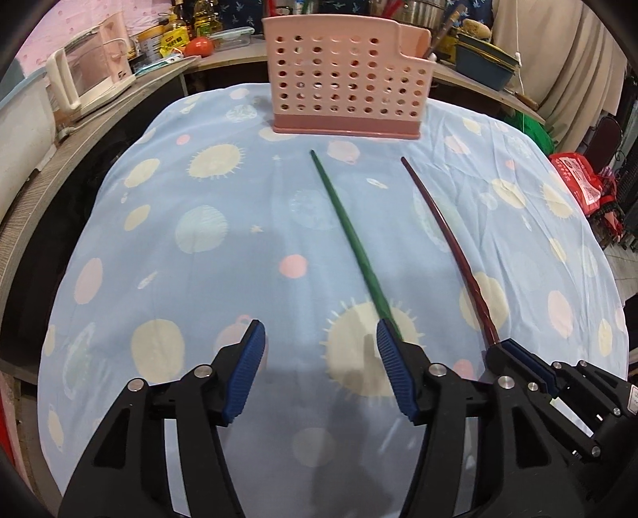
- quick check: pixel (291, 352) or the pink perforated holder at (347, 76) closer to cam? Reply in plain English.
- The closer one is pixel (291, 352).
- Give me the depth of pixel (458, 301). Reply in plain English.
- It's roughly 15.3 cm from the lens.
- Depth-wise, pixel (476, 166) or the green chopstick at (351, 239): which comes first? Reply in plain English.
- The green chopstick at (351, 239) is in front.
